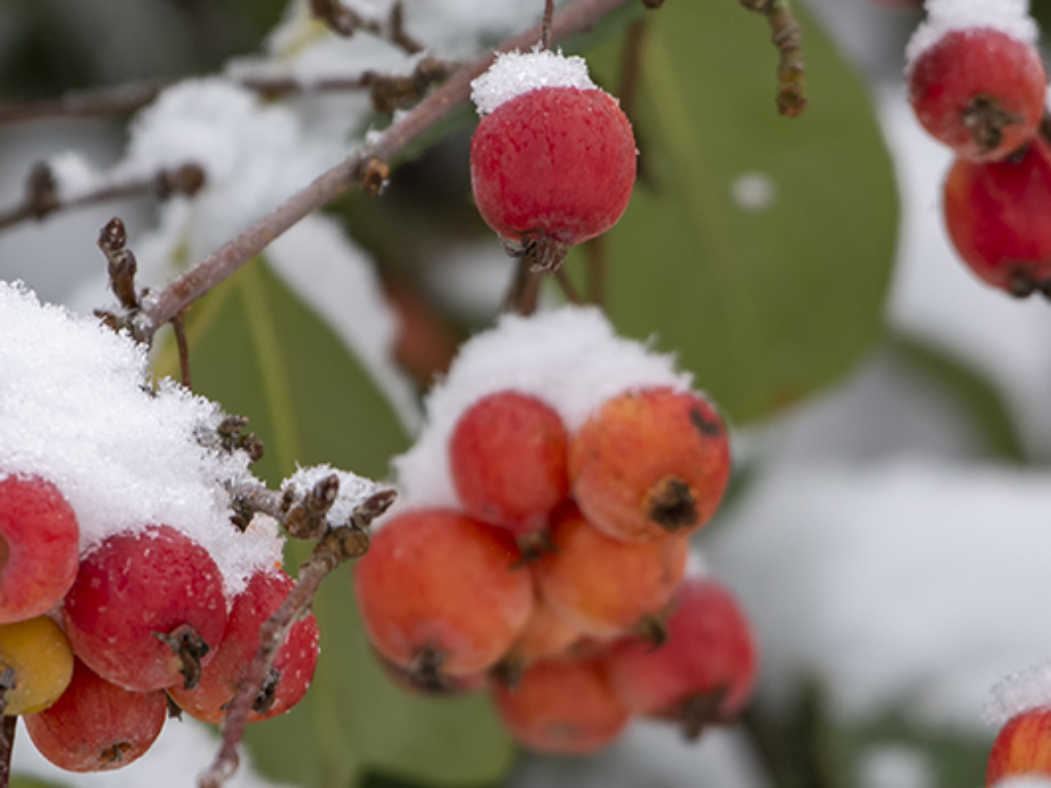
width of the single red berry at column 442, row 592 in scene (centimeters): 1.3
